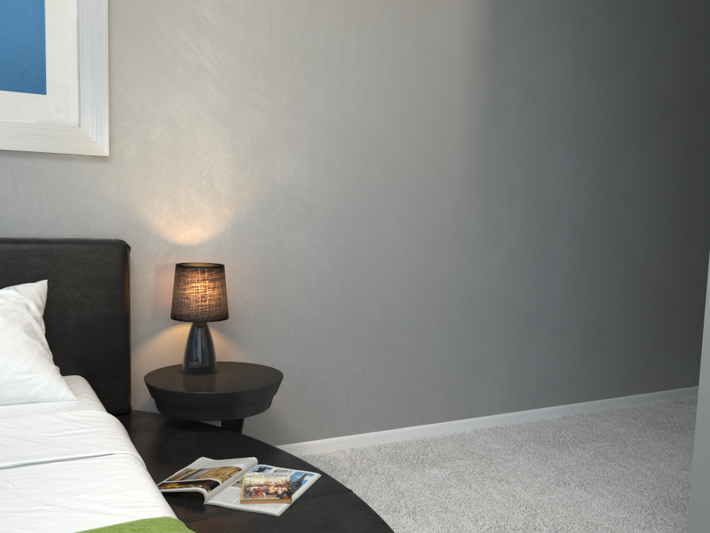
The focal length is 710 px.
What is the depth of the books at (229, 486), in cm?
197.1
